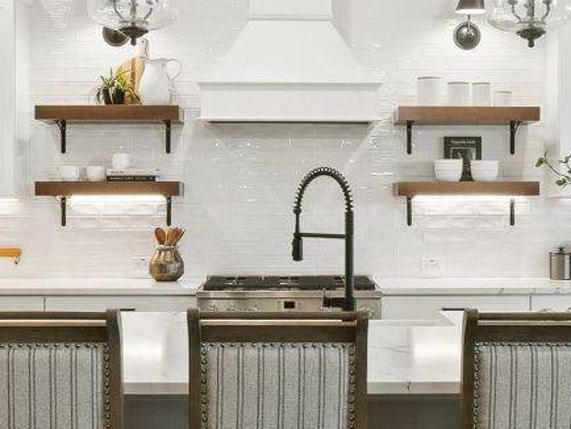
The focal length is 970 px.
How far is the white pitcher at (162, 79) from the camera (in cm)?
502.7
